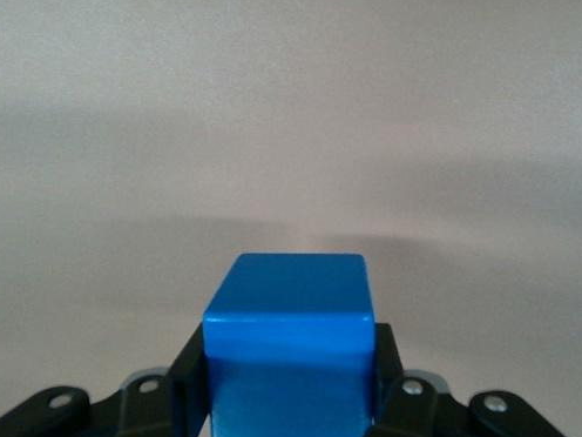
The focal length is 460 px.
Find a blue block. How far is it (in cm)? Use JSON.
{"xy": [290, 316], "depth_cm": 12.9}
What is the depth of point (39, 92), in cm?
24.4
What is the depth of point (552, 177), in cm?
24.2
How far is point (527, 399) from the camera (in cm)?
26.2
